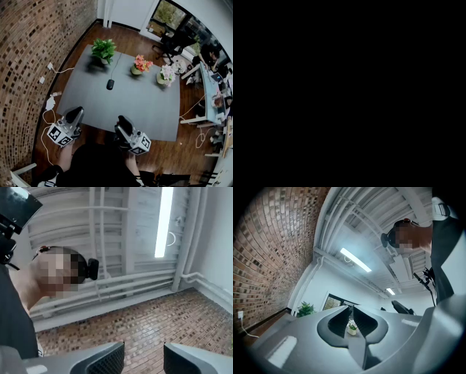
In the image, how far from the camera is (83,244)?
1.68 m

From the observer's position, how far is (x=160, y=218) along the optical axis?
1.18 meters

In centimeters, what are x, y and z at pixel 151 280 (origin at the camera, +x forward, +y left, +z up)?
(183.3, -70.5, 1.3)

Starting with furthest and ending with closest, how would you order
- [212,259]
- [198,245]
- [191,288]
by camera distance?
[191,288] > [198,245] > [212,259]

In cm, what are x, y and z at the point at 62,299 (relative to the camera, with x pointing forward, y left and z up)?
(152.7, 89.2, -27.4)

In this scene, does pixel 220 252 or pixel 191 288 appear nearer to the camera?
pixel 220 252

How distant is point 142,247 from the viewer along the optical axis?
1.96m

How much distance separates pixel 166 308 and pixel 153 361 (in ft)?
3.36

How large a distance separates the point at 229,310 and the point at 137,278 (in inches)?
91.55

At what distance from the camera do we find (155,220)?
173.5 cm

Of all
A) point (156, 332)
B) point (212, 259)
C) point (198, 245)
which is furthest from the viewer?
point (198, 245)

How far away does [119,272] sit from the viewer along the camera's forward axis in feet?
6.86

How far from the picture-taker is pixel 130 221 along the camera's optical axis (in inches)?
55.54

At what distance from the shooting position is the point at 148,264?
2.19m

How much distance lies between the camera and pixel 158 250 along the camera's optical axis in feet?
4.57

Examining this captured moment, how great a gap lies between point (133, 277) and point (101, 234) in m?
0.87

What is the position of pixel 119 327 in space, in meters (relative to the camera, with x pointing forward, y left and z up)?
(1.356, -0.015, -0.710)

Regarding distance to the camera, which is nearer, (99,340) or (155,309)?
(99,340)

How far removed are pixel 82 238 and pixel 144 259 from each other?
1318 millimetres

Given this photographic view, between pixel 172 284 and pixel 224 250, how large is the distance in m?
1.51

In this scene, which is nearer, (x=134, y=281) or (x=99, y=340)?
(x=99, y=340)

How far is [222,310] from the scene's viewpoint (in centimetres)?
117.7

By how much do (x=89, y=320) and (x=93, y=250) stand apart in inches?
43.87
